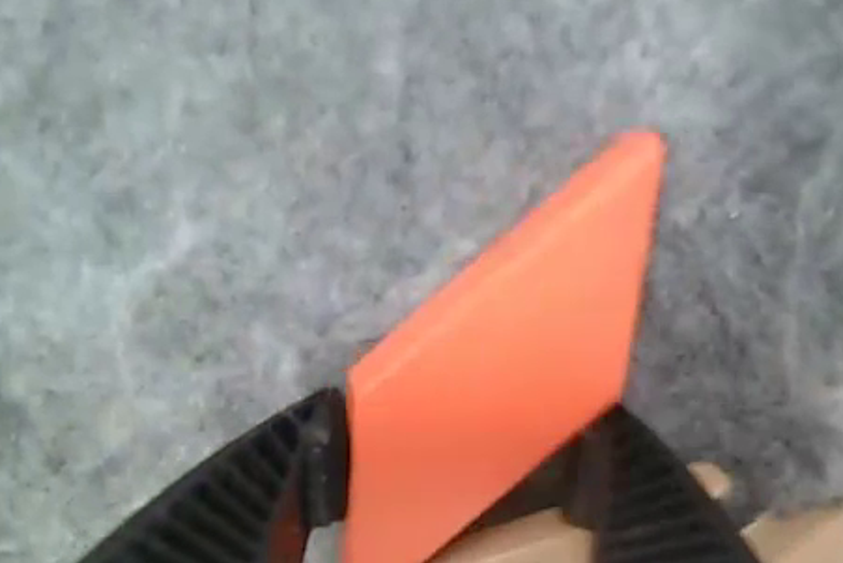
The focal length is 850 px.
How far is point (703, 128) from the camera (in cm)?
10.9
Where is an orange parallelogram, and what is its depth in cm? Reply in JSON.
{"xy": [513, 356], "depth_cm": 10.7}
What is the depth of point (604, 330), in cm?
10.7
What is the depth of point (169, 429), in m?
0.122
